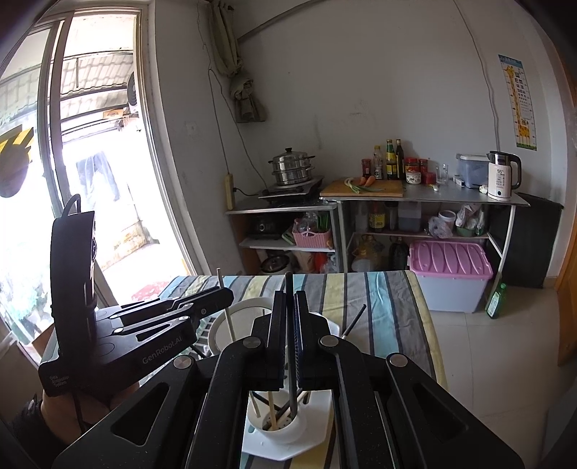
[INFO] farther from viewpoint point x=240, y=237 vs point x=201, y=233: point x=240, y=237
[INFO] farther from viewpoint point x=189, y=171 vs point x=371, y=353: point x=189, y=171
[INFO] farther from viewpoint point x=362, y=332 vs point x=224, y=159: point x=224, y=159
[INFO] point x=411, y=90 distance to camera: 99.2cm
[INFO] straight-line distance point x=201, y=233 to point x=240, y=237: 34.2cm
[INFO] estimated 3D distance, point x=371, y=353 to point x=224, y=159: 140.0cm
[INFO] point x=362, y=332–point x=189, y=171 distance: 120.1cm
